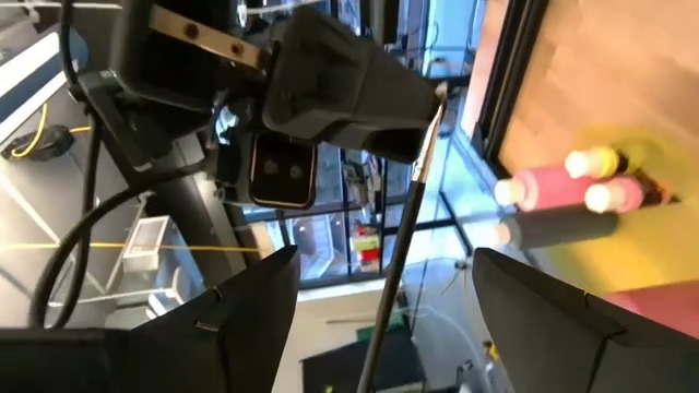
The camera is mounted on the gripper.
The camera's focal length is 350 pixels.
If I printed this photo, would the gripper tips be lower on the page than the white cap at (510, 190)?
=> yes
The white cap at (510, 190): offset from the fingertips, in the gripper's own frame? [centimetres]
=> 16.6 right, 7.0 down, 28.0 forward
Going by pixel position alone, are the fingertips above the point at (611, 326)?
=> yes
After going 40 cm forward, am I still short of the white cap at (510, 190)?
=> no
